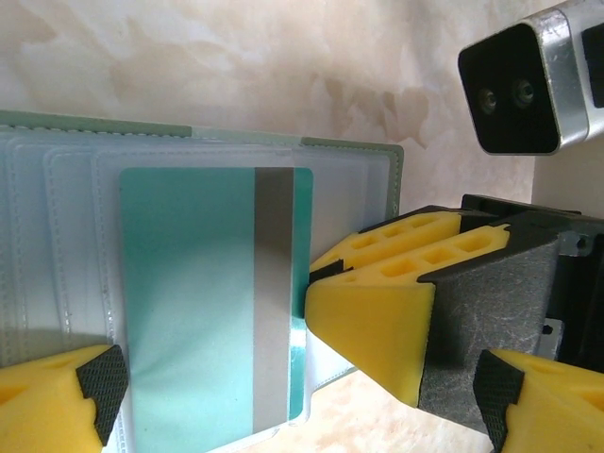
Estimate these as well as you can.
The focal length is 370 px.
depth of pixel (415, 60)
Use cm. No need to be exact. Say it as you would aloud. seventeen centimetres
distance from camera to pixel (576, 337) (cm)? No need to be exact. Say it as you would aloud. eleven centimetres
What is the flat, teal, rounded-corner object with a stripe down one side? It is a plastic card with a stripe like a magnetic strip.
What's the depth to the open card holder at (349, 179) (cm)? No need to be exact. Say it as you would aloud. fifteen centimetres
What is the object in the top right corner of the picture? It is a silver device with a black front and two round lenses, which looks like a camera.
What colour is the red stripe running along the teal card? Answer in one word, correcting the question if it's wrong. Grey
